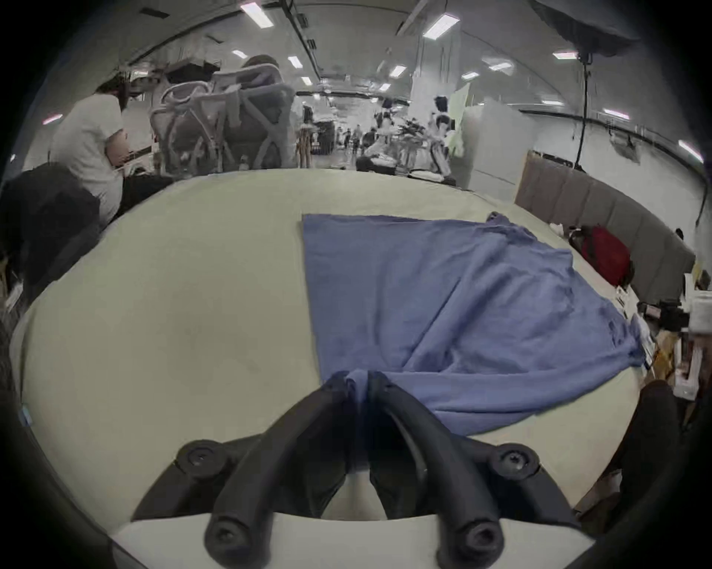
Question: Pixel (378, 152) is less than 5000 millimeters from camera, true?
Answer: yes

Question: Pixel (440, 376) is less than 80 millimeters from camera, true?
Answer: no

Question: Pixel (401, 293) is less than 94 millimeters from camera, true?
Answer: no

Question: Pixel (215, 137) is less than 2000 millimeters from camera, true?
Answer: yes

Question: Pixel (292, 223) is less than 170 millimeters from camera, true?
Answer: no

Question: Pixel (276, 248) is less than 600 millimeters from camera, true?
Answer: yes

